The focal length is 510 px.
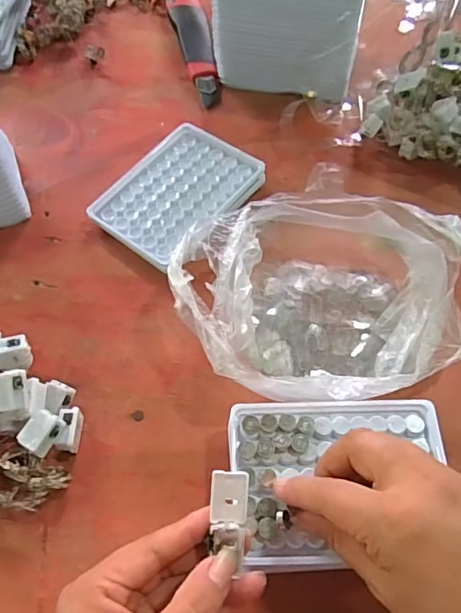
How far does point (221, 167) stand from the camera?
0.45m

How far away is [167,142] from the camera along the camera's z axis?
0.47 meters

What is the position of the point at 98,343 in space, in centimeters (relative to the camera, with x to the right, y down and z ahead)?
(-10.2, 2.9, 39.1)

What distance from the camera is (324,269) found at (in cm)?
41.7

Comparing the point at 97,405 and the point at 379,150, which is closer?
the point at 97,405

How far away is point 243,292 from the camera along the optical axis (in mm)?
342

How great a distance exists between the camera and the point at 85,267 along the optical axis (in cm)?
42.3

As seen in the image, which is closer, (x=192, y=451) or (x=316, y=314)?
(x=192, y=451)

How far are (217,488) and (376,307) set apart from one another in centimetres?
20.2

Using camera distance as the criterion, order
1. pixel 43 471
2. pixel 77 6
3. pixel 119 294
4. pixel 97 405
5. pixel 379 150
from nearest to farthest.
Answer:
pixel 43 471 < pixel 97 405 < pixel 119 294 < pixel 379 150 < pixel 77 6

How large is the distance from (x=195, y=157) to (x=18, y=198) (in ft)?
0.51

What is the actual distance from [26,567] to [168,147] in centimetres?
35.1

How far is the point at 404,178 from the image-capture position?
0.47 metres

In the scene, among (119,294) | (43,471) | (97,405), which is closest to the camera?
(43,471)

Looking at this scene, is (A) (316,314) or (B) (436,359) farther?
(A) (316,314)

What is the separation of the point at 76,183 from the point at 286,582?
371 mm

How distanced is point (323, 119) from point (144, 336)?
0.27 metres

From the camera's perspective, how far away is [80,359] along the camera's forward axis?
38.4 cm

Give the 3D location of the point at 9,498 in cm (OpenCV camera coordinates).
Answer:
(-14.0, 12.2, 31.8)

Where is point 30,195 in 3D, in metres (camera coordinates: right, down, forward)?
(-0.179, -0.099, 0.458)

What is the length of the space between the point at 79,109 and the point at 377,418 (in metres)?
0.41

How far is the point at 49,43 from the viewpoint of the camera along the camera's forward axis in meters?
0.56

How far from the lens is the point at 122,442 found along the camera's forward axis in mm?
352
